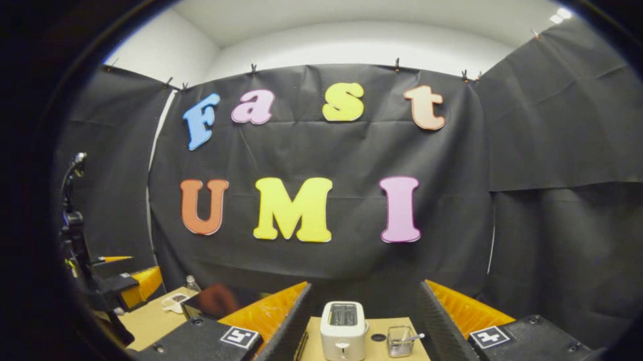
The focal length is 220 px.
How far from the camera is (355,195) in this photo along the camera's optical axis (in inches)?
33.98

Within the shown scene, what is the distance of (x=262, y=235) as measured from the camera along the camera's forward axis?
0.882 meters

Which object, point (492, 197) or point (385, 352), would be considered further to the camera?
point (492, 197)

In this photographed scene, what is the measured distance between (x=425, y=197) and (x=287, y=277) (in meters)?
0.720

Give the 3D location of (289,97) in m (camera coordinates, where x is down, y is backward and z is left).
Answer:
(-0.479, -0.977, 0.178)

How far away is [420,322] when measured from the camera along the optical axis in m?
0.684

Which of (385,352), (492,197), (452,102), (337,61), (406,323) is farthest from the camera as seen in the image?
(337,61)

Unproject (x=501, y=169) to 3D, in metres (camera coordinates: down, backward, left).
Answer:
(-0.080, -0.640, -0.742)

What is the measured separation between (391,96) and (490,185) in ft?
2.207

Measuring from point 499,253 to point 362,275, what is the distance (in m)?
0.625

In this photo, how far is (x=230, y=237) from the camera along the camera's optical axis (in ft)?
2.945

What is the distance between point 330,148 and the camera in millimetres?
917

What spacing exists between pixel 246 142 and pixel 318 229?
0.576m

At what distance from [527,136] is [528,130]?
2.7cm

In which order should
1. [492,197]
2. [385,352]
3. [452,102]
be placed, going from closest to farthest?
[385,352]
[492,197]
[452,102]

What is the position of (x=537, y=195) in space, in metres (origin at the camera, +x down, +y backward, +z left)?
(0.028, -0.414, -0.708)

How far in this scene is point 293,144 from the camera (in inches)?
36.97

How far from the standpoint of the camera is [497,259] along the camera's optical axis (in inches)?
23.66

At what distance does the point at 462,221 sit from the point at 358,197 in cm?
48.2

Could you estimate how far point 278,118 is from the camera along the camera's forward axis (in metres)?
0.962

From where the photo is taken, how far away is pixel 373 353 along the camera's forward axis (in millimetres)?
429

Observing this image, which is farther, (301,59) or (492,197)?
(301,59)

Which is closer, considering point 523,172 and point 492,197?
point 523,172
